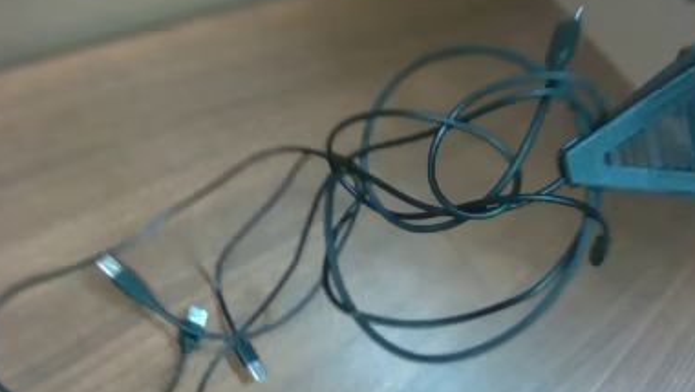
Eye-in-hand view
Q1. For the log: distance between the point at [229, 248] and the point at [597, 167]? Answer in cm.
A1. Approx. 29.5 centimeters

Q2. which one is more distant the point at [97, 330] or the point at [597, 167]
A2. The point at [97, 330]

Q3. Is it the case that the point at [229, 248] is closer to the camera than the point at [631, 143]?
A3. No

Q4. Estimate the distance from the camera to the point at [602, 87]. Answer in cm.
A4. Approx. 86.0 centimeters

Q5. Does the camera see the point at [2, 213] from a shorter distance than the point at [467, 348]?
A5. Yes

